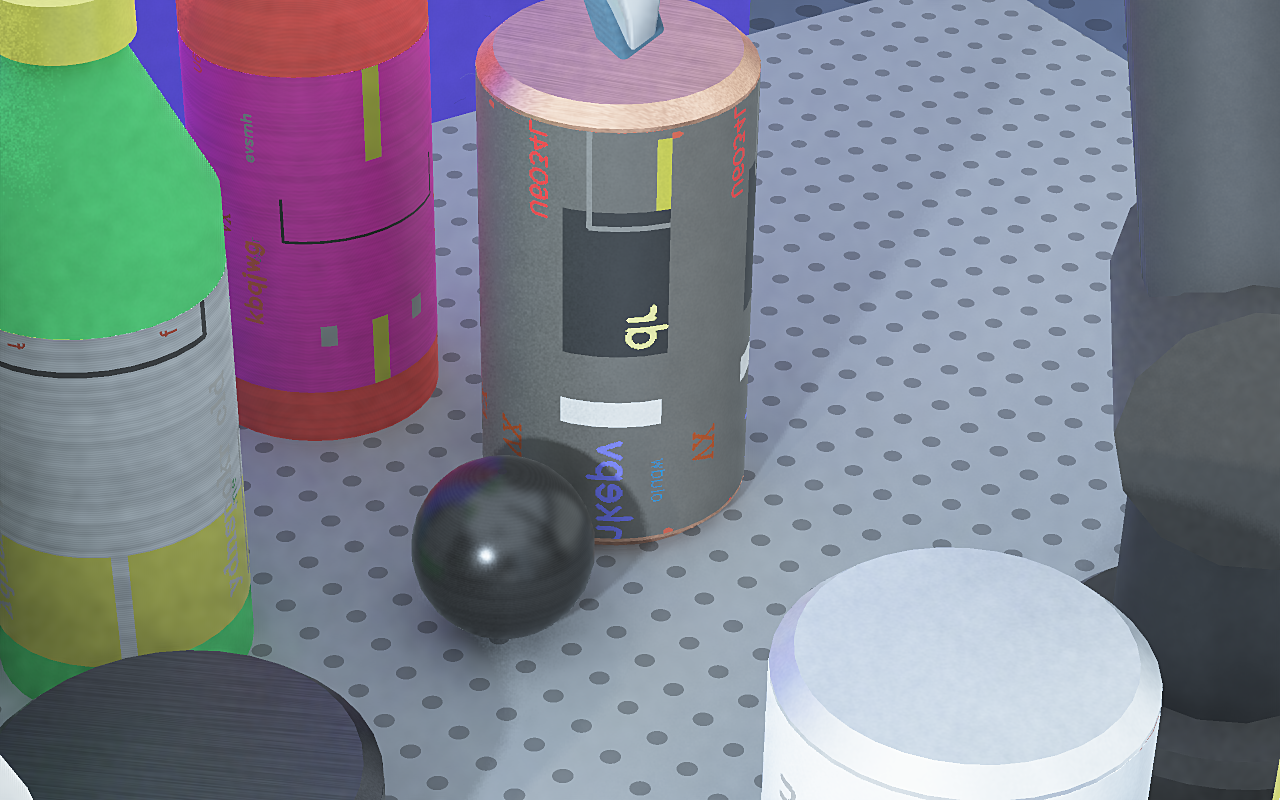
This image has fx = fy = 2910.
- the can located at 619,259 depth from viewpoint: 665 millimeters
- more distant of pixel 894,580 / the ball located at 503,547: the ball located at 503,547
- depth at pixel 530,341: 685 millimeters
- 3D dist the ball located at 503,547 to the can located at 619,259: 71 millimeters
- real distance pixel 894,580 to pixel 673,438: 197 millimeters
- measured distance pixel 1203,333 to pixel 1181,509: 41 millimeters
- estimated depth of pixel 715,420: 703 millimeters
